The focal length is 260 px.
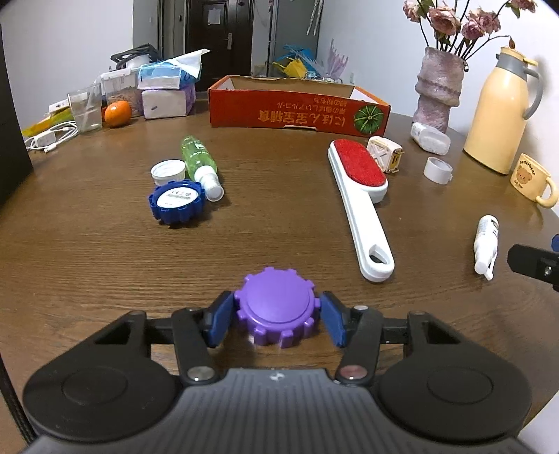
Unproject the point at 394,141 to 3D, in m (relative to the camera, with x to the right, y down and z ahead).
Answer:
(0.228, -0.180, 0.454)

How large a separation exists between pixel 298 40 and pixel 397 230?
9.935 ft

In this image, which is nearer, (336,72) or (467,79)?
(467,79)

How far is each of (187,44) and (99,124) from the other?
14.326 feet

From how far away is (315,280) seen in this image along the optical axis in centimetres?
18.7

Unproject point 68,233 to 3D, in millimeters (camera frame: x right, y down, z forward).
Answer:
(-212, 0, 201)

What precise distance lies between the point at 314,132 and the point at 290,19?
9.179 ft

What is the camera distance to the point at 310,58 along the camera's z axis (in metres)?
2.12

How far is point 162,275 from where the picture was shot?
0.18 m

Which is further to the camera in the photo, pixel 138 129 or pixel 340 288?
pixel 138 129

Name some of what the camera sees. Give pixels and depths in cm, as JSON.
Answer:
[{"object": "white lid", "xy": [168, 171], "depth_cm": 26.4}, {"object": "blue gear cap", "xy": [176, 201], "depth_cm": 22.1}, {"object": "purple gear-shaped cap", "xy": [276, 307], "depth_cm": 14.0}, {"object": "open orange cardboard box", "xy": [297, 108], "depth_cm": 40.5}, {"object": "green spray bottle", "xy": [201, 164], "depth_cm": 25.7}]

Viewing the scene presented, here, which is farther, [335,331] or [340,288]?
[340,288]

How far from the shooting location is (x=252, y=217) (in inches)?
9.37

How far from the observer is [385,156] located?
12.55 inches

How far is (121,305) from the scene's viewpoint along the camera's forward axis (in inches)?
6.09

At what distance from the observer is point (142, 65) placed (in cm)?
43.0

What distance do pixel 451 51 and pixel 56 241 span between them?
85.6 cm

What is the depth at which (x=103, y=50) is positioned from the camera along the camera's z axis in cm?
168.5
